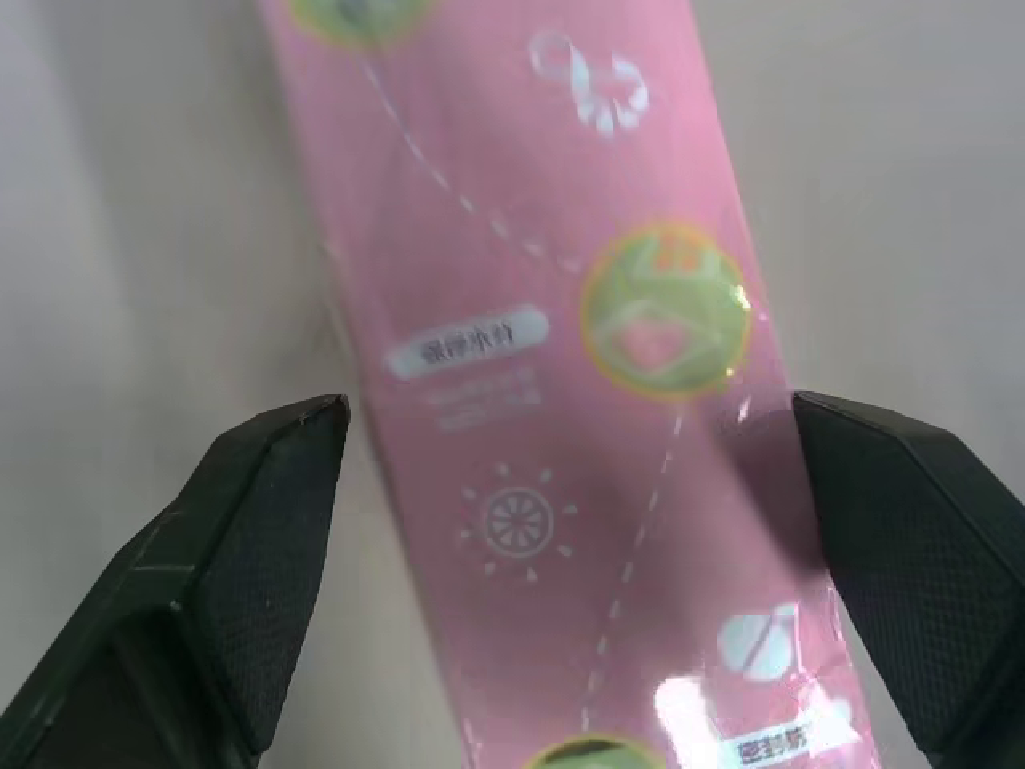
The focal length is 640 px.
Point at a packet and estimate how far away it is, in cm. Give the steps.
Pixel: (561, 369)
Edges: (371, 435), (774, 332)
Size in the image = sqrt((774 - 371)^2 + (435 - 332)^2) = 416 px
Physical size ≈ 5.9 cm
Depth = focal length * physical size / size in the image = 640 * 5.9 / 416 = 9.1 cm
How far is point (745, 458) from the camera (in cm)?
8.9
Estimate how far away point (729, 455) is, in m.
0.089
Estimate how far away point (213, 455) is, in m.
0.072
